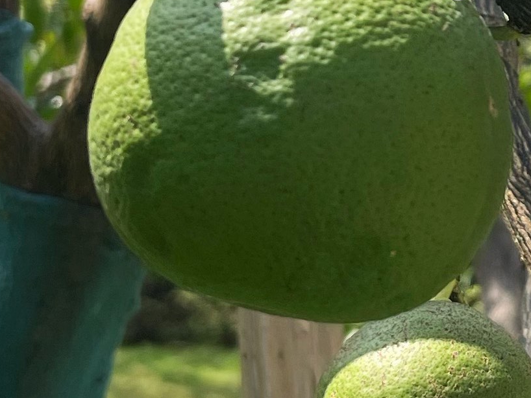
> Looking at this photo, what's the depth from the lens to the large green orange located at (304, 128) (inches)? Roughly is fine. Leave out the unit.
16
